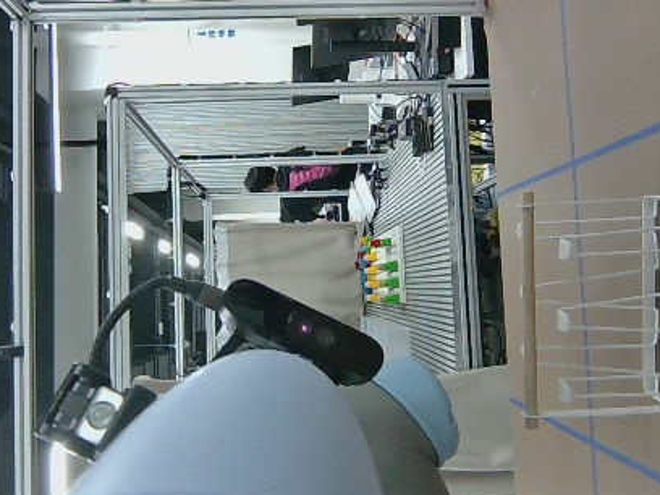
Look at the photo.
> Depth difference? the spot at 455,144 vs. the spot at 181,482.
about 1954 mm
> Along the optical axis, what's the offset from the spot at 615,63 to the spot at 581,337?
about 152 mm
> How far is the spot at 560,227 from me, looking through this camera?
about 1151 mm
> Farther one, the spot at 144,424 or the spot at 630,460?
the spot at 630,460
> In the actual world, the spot at 144,424 is how far from the spot at 581,337?
about 1015 mm
